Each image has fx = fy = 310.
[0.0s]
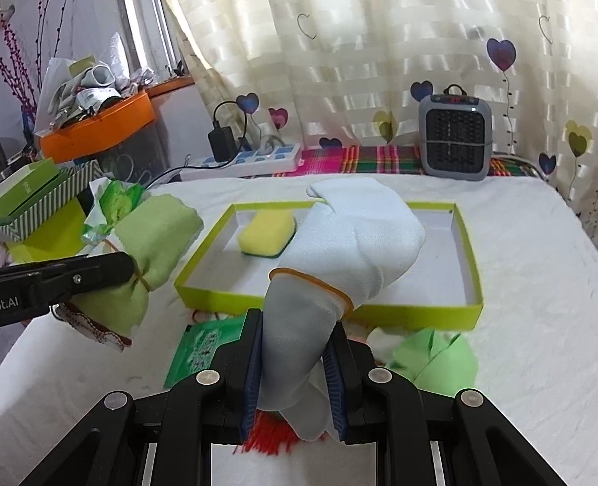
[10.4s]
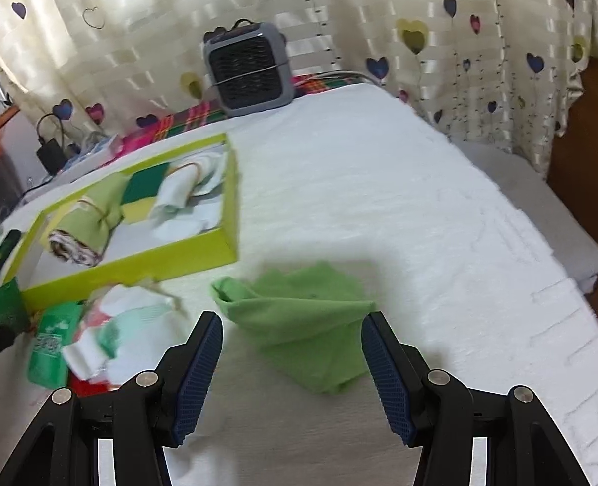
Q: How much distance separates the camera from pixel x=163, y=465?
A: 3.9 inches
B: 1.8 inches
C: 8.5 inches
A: B
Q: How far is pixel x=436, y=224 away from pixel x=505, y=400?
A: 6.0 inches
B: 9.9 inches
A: A
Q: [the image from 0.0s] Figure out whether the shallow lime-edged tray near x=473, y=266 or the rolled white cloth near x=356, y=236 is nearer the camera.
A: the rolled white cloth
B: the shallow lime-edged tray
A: A
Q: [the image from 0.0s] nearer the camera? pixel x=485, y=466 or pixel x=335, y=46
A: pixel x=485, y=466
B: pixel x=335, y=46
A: A
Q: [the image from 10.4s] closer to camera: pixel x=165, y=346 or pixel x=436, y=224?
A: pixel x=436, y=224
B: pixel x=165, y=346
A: B
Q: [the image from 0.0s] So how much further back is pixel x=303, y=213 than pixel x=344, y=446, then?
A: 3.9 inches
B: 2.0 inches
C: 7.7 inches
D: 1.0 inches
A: C
